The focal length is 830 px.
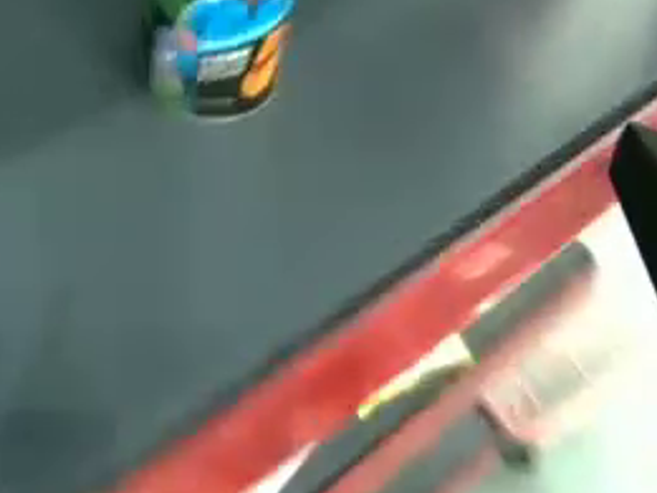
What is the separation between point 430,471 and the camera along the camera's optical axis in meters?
1.173

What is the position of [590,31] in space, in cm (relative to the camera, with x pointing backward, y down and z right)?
(-44.7, -11.3, 13.5)

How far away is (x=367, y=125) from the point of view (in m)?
0.381

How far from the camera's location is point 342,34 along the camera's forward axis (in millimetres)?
413

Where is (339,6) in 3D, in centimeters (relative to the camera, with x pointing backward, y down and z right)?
(-42.4, -12.3, 0.5)

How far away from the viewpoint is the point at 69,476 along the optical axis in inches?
10.56

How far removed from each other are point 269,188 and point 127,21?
119mm

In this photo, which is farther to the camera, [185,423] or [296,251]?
[296,251]

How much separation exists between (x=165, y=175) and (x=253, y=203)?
39 millimetres

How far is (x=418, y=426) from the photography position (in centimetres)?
78.3

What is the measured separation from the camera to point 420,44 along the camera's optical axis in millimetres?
418

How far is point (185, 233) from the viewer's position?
1.084 feet

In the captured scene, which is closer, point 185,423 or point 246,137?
point 185,423

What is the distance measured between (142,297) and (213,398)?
0.157ft

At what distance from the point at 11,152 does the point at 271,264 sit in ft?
0.393

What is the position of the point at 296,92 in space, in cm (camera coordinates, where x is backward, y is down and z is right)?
(-38.4, -7.1, -1.6)

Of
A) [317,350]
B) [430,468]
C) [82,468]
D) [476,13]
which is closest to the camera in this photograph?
[82,468]

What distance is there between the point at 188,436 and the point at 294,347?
5.1 cm

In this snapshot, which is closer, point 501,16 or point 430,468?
point 501,16

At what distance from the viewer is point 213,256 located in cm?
32.6

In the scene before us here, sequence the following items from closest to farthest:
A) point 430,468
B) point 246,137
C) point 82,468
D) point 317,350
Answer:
point 82,468, point 317,350, point 246,137, point 430,468

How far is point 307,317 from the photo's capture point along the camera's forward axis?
0.319 metres

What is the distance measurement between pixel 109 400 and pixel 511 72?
253 mm
